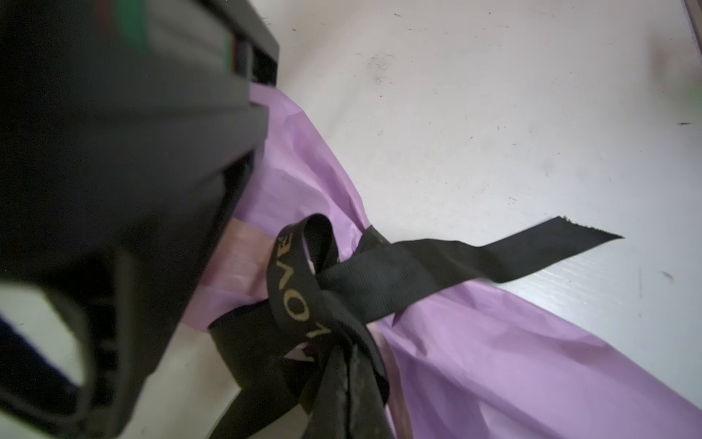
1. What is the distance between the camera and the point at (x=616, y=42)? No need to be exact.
Approximately 0.26 metres
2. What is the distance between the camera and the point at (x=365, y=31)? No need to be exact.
Approximately 0.32 metres
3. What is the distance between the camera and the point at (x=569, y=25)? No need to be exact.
Approximately 0.28 metres
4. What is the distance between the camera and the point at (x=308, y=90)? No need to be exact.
Approximately 0.26 metres
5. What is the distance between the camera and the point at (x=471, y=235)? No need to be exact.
Approximately 0.17 metres
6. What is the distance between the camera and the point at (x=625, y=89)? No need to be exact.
Approximately 0.22 metres
